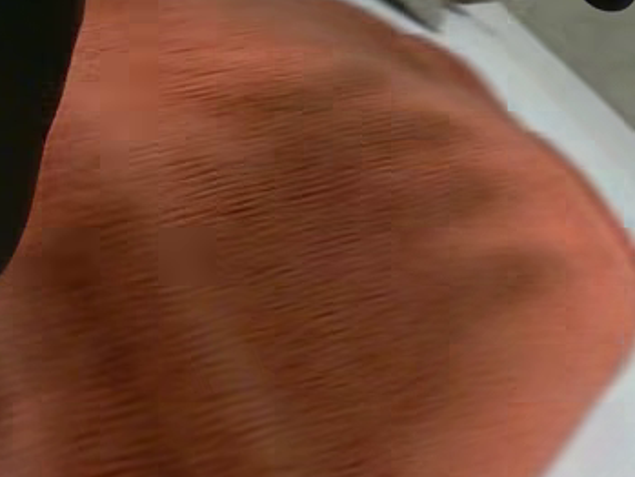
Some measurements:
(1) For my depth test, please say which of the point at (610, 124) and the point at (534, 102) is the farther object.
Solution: point at (610, 124)
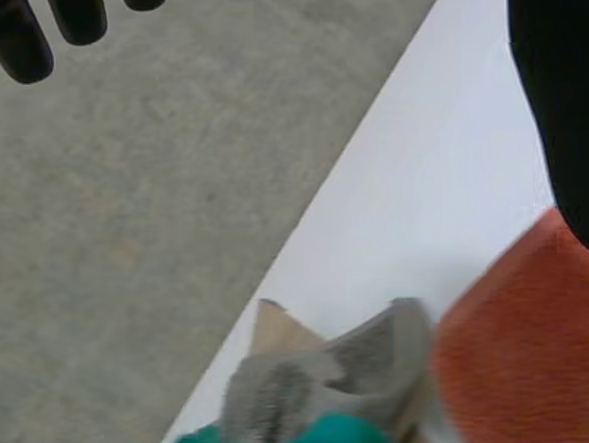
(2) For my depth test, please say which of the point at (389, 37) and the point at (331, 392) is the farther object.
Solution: point at (389, 37)
